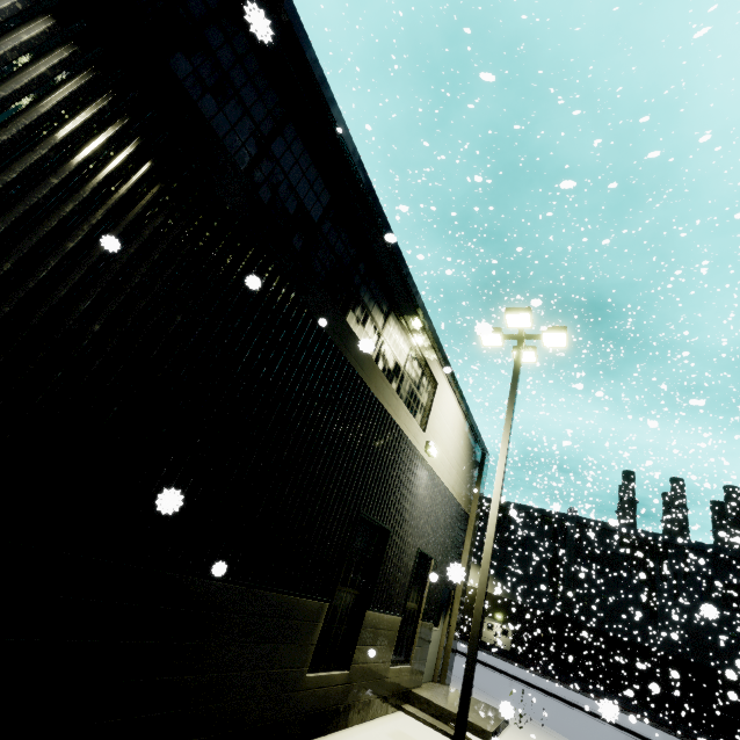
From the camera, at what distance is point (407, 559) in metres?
8.84

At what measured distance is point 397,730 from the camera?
759cm

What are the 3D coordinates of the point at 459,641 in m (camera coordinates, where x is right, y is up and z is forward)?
(7.66, -23.08, 31.59)

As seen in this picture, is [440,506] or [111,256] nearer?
[111,256]

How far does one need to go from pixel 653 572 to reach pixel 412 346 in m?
46.0

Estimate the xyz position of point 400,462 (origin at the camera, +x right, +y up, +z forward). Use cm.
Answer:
(69, -204, 826)

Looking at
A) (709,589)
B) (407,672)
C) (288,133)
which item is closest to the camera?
(288,133)

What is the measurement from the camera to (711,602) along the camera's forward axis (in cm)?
3617

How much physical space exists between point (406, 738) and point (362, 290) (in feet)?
28.9

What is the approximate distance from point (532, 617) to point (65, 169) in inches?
2043

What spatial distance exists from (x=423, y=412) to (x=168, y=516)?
693 centimetres

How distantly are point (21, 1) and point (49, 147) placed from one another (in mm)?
936

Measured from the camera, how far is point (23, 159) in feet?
8.63

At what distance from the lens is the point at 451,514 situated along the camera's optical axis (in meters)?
11.7

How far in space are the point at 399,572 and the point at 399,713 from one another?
3.34 metres

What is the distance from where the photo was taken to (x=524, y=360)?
1203cm

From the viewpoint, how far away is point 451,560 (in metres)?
11.9

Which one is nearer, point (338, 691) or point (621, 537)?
point (338, 691)

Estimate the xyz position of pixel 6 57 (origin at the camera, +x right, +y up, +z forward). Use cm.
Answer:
(-248, 214, 253)

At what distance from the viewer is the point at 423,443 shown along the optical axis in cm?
941

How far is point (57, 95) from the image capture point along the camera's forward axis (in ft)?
9.11

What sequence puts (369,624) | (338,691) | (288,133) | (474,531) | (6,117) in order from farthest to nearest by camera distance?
(474,531) → (369,624) → (338,691) → (288,133) → (6,117)

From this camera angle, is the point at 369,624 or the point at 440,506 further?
the point at 440,506
